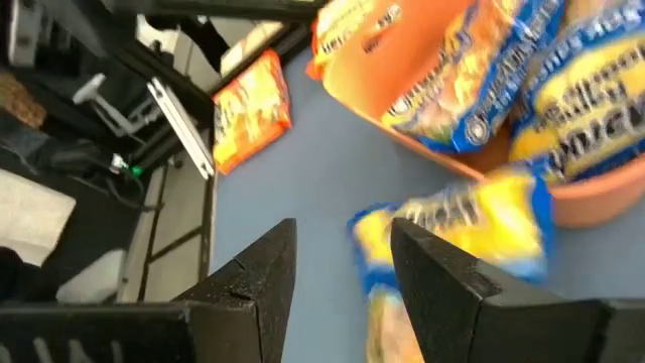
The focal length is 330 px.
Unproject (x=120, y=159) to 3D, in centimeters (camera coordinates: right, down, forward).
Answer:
(-34.0, -3.3, 55.9)

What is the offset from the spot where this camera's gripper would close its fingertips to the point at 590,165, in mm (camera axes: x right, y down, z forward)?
(103, -24, 29)

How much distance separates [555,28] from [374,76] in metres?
0.130

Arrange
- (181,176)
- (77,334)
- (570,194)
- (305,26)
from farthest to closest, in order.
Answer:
(181,176) > (305,26) > (570,194) > (77,334)

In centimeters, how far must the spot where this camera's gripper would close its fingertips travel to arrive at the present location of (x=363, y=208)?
16.1

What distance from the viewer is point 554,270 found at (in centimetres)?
17.4

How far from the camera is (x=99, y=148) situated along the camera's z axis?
1.701 ft

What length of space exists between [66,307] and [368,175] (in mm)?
256

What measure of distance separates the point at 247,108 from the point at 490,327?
1.277ft

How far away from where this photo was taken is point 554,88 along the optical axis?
161 mm

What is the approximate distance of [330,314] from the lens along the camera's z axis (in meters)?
0.242

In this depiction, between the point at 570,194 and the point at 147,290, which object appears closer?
the point at 570,194

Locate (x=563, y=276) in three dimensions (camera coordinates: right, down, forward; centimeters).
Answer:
(12.7, 5.1, 17.1)

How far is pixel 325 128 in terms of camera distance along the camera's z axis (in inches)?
13.63

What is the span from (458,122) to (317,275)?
0.158 m

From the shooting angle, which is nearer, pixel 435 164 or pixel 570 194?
pixel 570 194

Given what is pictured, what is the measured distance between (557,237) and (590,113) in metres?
0.074

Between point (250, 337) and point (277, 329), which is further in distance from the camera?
point (277, 329)

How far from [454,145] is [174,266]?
1774mm

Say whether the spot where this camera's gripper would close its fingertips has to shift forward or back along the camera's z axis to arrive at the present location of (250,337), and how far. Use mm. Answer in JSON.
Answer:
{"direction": "back", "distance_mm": 55}

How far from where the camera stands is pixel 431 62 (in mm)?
287

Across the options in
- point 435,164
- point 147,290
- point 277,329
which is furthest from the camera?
point 147,290

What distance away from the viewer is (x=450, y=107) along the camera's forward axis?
187 mm

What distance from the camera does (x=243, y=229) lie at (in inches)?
13.76

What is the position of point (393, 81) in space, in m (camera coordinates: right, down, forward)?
(0.063, -0.084, 0.283)

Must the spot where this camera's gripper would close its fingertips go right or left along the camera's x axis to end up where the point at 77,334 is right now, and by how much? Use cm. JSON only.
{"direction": "left", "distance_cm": 3.6}

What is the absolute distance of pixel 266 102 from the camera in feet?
1.299
